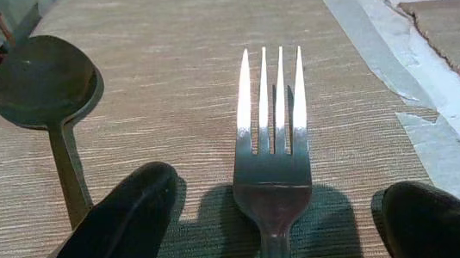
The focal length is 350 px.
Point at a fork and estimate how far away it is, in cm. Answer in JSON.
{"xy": [271, 184], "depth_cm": 11.2}
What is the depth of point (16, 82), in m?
0.152
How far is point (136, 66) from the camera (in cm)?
17.4
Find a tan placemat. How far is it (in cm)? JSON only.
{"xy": [166, 32], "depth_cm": 19.9}
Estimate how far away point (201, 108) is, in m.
0.149
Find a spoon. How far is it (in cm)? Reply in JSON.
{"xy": [47, 85], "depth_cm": 15.3}
